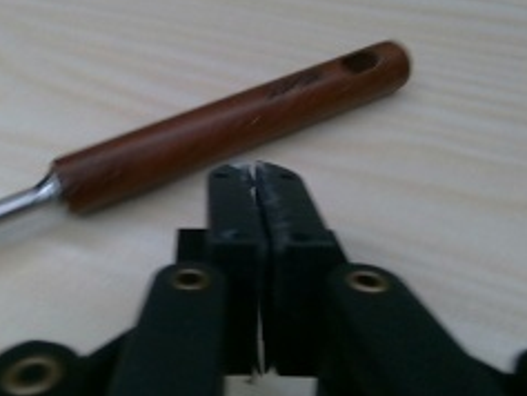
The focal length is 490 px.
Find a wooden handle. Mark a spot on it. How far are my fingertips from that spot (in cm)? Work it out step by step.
Where the fingertips would meet: pixel (239, 192), depth ≈ 11.2 cm
Wooden handle: pixel (230, 125), depth ≈ 14.8 cm
Ahead = object depth - fingertip depth = 14.8 - 11.2 = 3.6 cm
Right of the fingertips ≈ 0.0 cm
Down from the fingertips ≈ -1.8 cm
Straight-line distance = √(ahead² + right² + down²) = √(3.6² + 0.0² + (-1.8)²) = 4.0 cm
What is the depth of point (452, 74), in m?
0.181
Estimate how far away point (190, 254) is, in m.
0.084
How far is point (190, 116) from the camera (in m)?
0.148
